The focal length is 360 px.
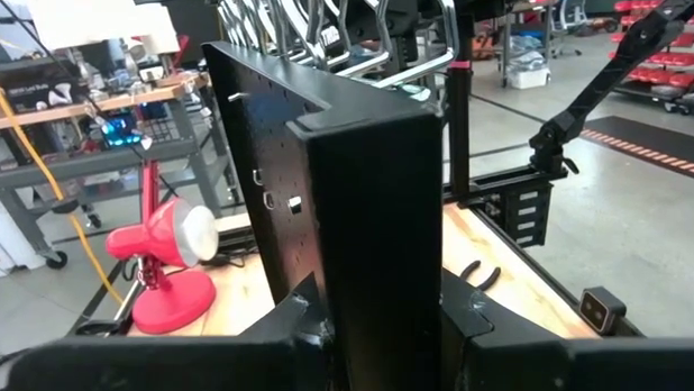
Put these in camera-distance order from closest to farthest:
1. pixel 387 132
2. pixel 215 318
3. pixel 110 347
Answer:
pixel 110 347, pixel 387 132, pixel 215 318

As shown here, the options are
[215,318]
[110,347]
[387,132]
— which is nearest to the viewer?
[110,347]

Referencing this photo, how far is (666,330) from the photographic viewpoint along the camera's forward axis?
118.4 cm

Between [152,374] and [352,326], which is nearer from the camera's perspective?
[152,374]

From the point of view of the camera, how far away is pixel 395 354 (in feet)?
0.228

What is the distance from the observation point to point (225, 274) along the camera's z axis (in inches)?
25.82

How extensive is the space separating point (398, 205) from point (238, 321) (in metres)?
0.552

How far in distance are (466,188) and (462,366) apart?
692 millimetres

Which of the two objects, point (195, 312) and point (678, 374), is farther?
point (195, 312)

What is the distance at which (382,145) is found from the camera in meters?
0.056

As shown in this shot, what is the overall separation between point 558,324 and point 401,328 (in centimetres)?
49.4

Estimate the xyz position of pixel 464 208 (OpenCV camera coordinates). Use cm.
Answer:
(23.6, 2.6, 73.1)

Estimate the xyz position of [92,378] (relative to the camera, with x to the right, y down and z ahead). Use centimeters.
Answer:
(-2.5, 1.8, 3.5)

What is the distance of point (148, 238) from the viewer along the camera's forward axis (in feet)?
1.693

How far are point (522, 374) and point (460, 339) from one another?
1.7 cm

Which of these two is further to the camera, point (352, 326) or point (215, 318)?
point (215, 318)

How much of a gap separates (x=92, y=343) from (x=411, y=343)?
53 millimetres

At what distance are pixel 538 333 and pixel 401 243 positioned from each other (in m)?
0.026

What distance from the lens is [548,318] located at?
47.2 cm

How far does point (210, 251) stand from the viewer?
559 mm

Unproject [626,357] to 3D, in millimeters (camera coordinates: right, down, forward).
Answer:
(27, 16, 35)

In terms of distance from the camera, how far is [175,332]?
21.74 inches

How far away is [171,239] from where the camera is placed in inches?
20.27
